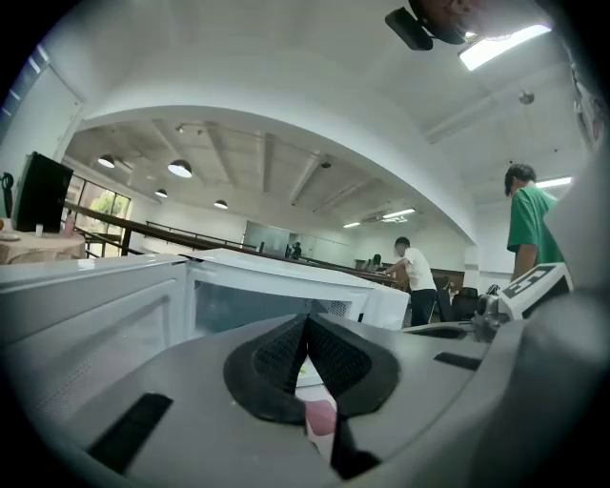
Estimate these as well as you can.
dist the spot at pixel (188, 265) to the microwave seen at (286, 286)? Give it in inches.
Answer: 5.8
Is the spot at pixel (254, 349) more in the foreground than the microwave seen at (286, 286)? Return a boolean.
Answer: True
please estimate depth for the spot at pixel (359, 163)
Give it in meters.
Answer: 1.437
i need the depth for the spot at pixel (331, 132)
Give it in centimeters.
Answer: 120.8
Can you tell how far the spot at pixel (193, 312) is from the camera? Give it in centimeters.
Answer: 17.9
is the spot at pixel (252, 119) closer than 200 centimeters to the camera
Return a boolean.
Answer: True
